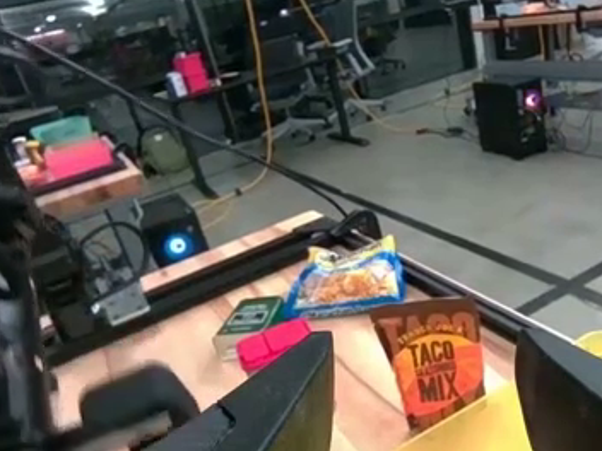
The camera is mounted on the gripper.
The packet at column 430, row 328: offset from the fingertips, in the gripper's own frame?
right 0.023 m, down 0.133 m, forward 0.274 m
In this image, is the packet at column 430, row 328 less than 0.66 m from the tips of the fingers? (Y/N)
Y
